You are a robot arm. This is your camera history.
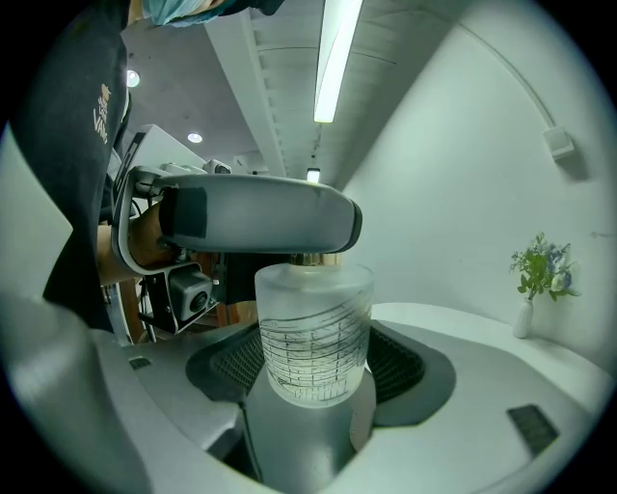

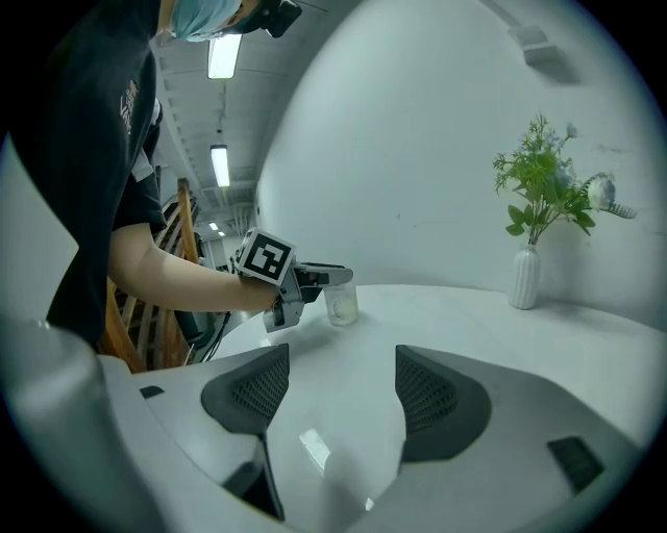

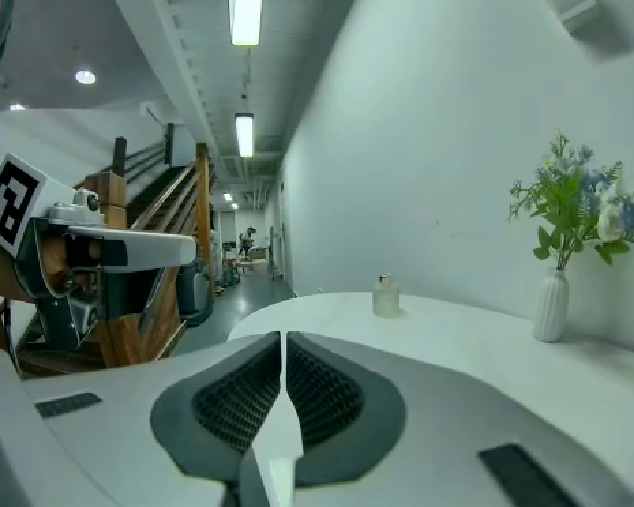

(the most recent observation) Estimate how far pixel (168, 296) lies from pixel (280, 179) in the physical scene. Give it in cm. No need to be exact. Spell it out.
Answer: two hundred sixty-eight centimetres
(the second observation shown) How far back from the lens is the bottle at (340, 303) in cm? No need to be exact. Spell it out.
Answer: thirty-one centimetres
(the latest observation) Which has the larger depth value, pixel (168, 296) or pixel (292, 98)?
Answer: pixel (292, 98)
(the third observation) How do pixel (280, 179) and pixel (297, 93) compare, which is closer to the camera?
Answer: pixel (297, 93)
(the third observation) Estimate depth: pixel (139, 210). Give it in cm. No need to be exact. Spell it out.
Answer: two hundred eighty-three centimetres
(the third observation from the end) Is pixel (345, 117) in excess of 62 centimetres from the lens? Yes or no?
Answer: yes
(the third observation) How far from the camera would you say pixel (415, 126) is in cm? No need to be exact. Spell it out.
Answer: sixty-three centimetres
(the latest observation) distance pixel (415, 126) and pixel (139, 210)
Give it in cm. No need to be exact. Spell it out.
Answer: four hundred twenty centimetres
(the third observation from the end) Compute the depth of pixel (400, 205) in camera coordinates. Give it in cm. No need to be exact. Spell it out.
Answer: one hundred five centimetres
